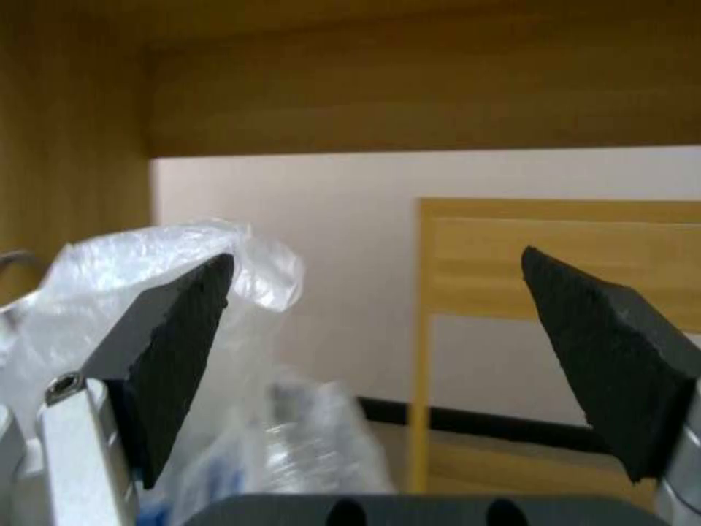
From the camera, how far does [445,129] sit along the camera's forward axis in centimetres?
68.6

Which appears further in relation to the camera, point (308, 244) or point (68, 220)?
point (308, 244)

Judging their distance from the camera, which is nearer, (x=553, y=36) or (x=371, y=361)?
(x=553, y=36)

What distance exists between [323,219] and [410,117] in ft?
1.478

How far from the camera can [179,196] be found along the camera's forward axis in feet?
3.981

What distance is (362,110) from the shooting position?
2.365ft

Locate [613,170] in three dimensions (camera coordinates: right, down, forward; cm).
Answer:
(64.6, -17.3, 86.9)

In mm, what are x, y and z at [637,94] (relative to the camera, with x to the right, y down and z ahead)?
(480, -214, 593)

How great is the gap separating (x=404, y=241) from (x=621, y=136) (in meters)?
0.540

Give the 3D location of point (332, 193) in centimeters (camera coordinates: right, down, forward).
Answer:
(-5.9, -15.7, 106.7)

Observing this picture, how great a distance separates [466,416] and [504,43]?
76.4 centimetres

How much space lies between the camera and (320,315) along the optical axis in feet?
3.715

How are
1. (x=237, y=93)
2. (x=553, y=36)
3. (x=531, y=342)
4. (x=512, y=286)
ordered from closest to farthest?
1. (x=512, y=286)
2. (x=553, y=36)
3. (x=237, y=93)
4. (x=531, y=342)

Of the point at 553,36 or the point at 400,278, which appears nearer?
the point at 553,36

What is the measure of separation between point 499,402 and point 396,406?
11.72 inches

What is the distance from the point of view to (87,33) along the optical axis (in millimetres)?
668

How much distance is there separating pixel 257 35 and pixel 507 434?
102.5 centimetres

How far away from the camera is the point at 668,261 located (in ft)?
1.051

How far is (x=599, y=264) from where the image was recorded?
336 mm

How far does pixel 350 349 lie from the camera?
1125mm

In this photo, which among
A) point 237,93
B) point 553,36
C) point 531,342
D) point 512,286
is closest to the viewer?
point 512,286

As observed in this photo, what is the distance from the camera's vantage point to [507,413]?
1.022 metres

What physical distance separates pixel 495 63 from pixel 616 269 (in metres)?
0.419
